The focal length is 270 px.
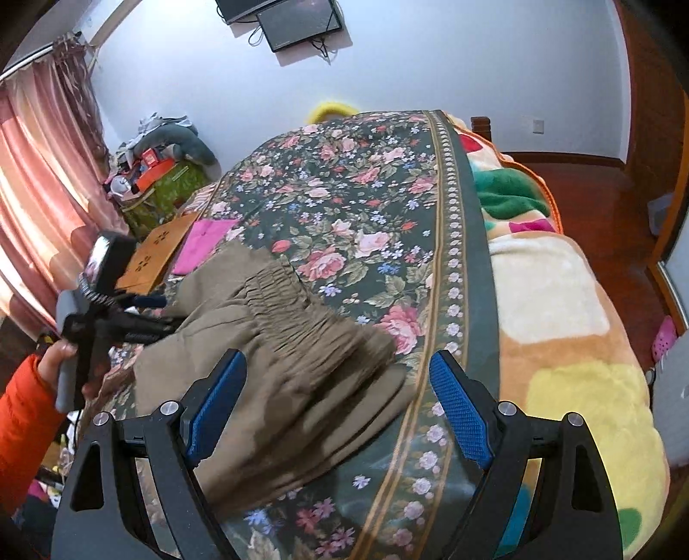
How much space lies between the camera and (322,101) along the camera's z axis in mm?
1267

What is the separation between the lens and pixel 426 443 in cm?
14.2

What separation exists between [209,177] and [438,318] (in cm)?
199.7

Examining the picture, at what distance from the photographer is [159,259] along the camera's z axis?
72.9 centimetres

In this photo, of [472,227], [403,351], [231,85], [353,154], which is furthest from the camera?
[231,85]

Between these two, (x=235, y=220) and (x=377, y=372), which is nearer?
(x=377, y=372)

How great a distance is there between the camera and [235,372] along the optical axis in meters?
0.096

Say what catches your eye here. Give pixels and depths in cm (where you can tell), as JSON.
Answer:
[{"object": "orange sleeve", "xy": [22, 426]}, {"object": "colourful fleece blanket", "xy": [560, 336], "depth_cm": 15.1}]

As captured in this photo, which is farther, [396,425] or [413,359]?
[413,359]

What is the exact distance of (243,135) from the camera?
4.806 ft

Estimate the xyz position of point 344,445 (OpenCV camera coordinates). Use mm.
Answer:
(5, 102, 148)

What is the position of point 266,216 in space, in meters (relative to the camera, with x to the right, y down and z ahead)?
(-0.122, -0.119, 0.440)

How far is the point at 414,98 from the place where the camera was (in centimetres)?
117.6

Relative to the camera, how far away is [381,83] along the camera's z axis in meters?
1.138

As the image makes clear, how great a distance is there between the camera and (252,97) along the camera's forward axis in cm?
126.0

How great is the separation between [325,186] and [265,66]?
4.181 ft

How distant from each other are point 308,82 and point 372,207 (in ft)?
4.184

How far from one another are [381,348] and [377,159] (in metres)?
0.501
